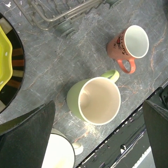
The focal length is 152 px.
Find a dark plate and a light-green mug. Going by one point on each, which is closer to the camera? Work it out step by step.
Dark plate: at (9, 91), depth ≈ 25.8 cm
Light-green mug: at (98, 99), depth ≈ 32.0 cm
Compare the depths: 25.8 < 32.0
Closer to the camera: dark plate
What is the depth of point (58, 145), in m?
0.273
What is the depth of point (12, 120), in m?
0.094
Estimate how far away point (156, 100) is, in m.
0.464
